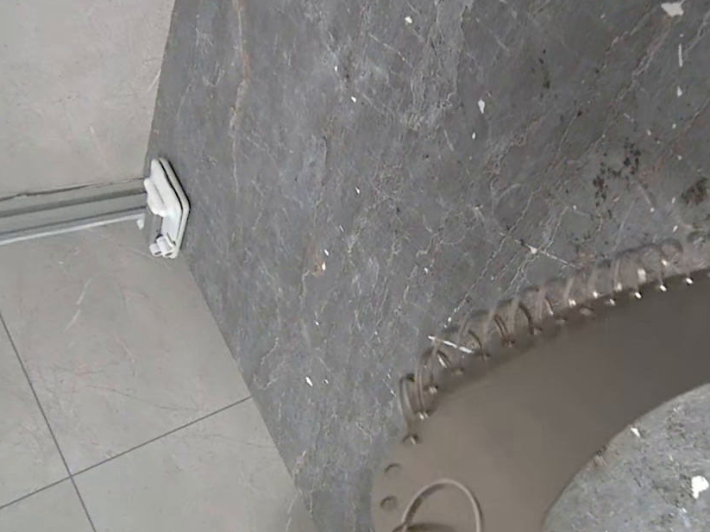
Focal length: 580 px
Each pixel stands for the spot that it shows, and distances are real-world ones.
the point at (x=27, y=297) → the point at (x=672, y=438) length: 71.9 centimeters.
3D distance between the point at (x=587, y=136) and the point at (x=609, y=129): 1.2 centimeters.
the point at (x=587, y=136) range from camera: 26.4 centimeters.
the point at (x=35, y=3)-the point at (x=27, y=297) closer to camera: The point at (x=35, y=3).
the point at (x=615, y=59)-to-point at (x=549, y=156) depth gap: 4.0 centimeters.
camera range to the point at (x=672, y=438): 25.9 centimeters.
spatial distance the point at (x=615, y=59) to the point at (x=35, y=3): 50.6 centimeters.
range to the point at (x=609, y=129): 25.4 centimeters.
